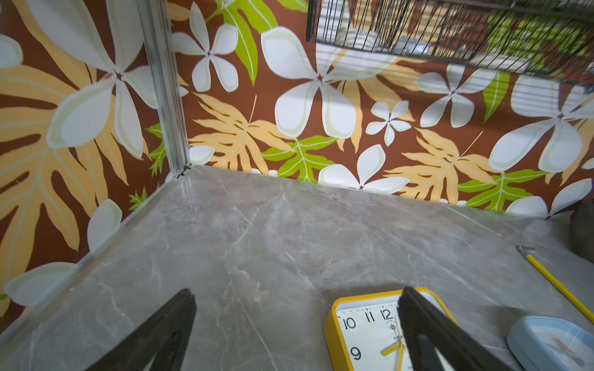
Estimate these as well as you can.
Pointing the TCP at the yellow clock at <366, 343> means moving it in the image down.
In the gripper's forward direction, the gap from the tips to the yellow clock at <366, 343> measures 64 millimeters.
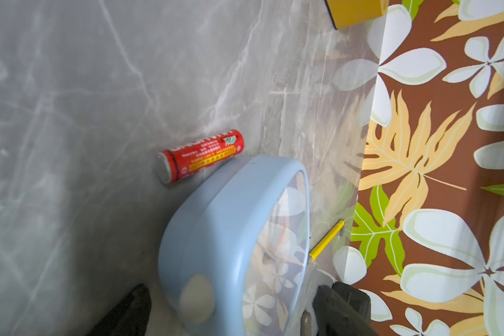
Pointing the TCP at the battery at <180, 162> means moving it in the image up.
In the gripper's forward direction, the gap from the tips to the battery at <180, 162> measures 18 millimeters.
